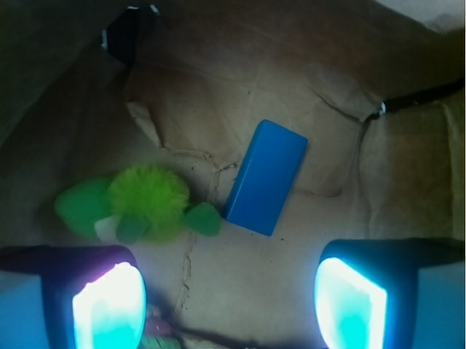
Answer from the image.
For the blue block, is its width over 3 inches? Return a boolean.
false
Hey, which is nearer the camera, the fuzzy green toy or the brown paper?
the fuzzy green toy
